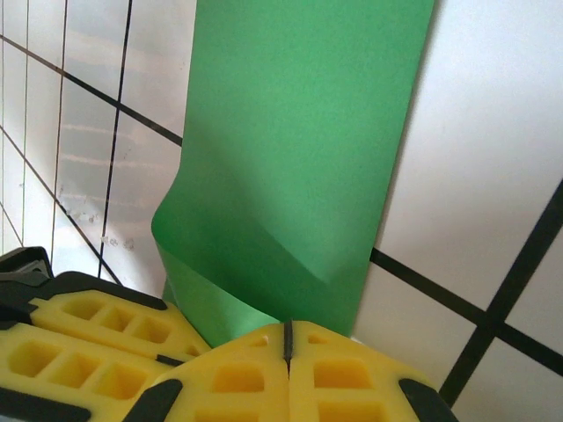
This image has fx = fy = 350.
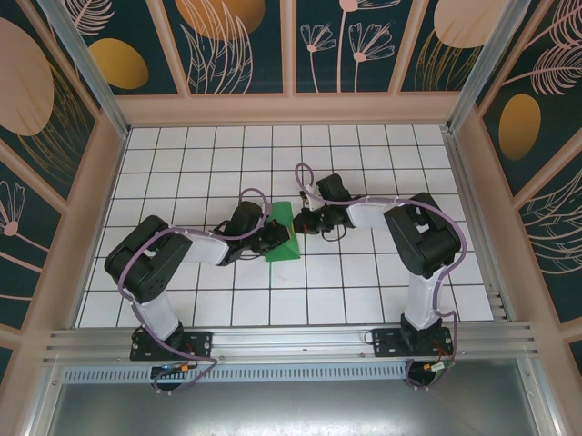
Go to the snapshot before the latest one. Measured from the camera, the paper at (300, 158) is 10.9cm away.
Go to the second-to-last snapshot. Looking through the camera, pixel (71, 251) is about 26.6cm away.
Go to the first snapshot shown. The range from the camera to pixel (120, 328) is 11.5cm.
